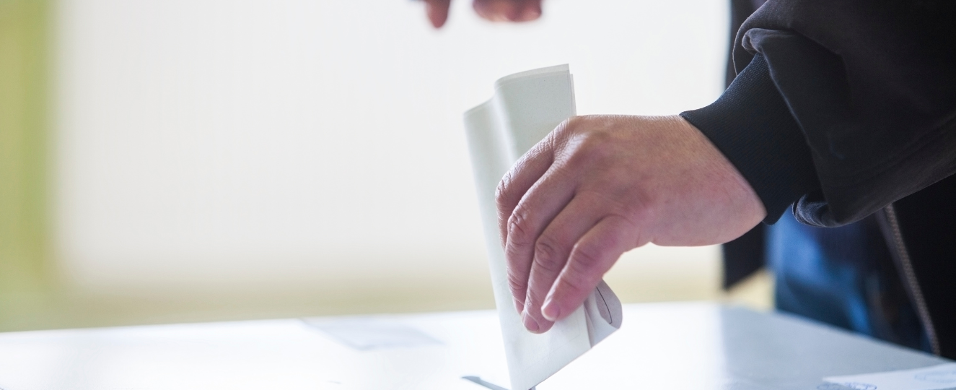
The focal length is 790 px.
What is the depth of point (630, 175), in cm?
41.8
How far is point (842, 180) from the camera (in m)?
0.426
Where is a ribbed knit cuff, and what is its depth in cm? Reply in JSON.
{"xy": [759, 138], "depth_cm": 44.1}
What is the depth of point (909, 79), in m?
0.424
